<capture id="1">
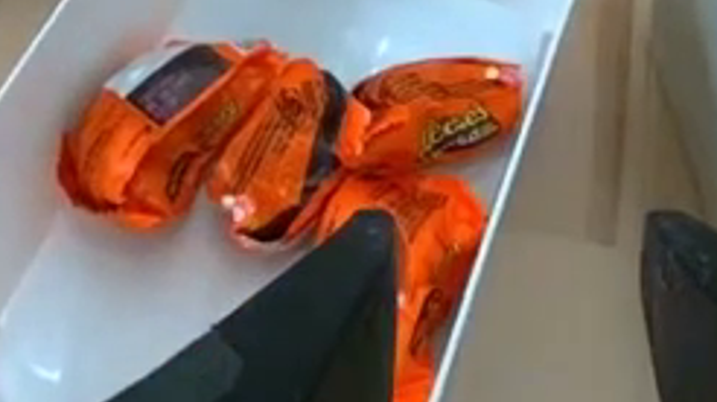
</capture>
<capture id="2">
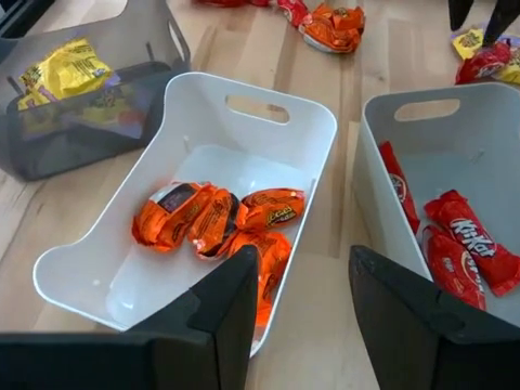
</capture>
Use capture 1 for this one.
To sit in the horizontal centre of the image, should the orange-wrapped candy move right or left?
right

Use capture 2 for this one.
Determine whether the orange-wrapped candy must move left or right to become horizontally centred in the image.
right

